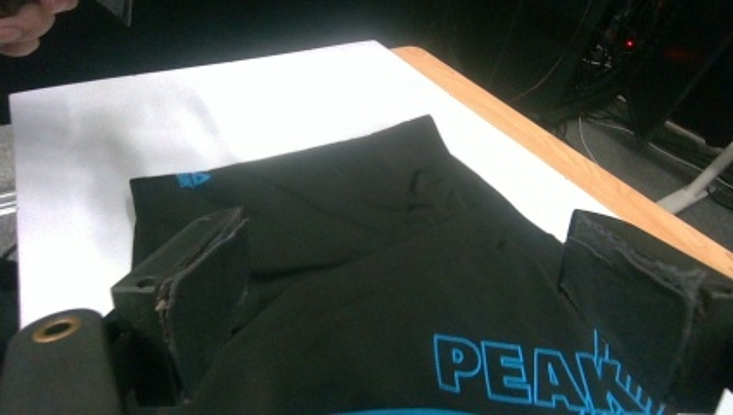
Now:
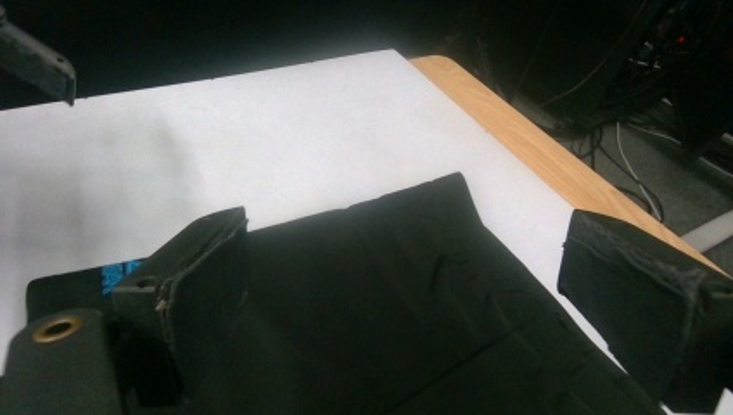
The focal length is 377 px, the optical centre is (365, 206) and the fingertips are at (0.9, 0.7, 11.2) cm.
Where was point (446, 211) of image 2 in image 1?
[417, 146]
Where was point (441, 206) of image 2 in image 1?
[413, 142]
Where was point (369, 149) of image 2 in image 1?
[358, 108]
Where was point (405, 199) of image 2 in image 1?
[380, 138]
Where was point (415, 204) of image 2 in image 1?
[389, 142]
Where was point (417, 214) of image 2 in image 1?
[391, 150]
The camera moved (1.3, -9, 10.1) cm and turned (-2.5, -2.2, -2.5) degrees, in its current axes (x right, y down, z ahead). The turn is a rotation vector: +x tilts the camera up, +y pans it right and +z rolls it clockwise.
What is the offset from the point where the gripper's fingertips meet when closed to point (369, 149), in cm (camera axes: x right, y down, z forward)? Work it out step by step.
Same point in image 1: (358, 108)
Lens distortion: small
With the camera's turn undone = (358, 108) rotated by (2.5, 2.2, 2.5) degrees = (377, 90)
Disparity in y = 90 - 149 = -59 px
Pixels from centre = 90 - 206 = -116 px
Depth = (focal length * move down - pixels from centre * move ahead) / disparity = (377 * (-9) - (-116) * 10.1) / (-59) = (-3393 - (-1171.6)) / (-59) = -2221.4 / (-59) = 37.7 cm
Right of the camera = (x - centre x) * depth / focal length = (369 - 365) * 37.7 / 377 = 0.4 cm
Down from the camera = (y - centre y) * depth / focal length = (149 - 206) * 37.7 / 377 = -5.7 cm
From the fingertips = (right, down, depth) - fingertips = (0.4, -5.7, 37.7) - (0.9, 0.7, 11.2) = (-0.5, -6.4, 26.5) cm
Is that point where the fingertips would close? no
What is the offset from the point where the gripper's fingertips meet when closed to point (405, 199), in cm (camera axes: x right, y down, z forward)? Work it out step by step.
Same point in image 1: (380, 138)
Lens distortion: small
With the camera's turn undone = (380, 138) rotated by (2.5, 2.2, 2.5) degrees = (398, 122)
Disparity in y = 122 - 199 = -77 px
Pixels from centre = 122 - 206 = -84 px
Depth = (focal length * move down - pixels from centre * move ahead) / disparity = (377 * (-9) - (-84) * 10.1) / (-77) = (-3393 - (-848.4)) / (-77) = -2544.6 / (-77) = 33.0 cm
Right of the camera = (x - centre x) * depth / focal length = (405 - 365) * 33.0 / 377 = 3.5 cm
Down from the camera = (y - centre y) * depth / focal length = (199 - 206) * 33.0 / 377 = -0.6 cm
From the fingertips = (right, down, depth) - fingertips = (3.5, -0.6, 33.0) - (0.9, 0.7, 11.2) = (2.6, -1.3, 21.8) cm
Is that point where the fingertips would close? no
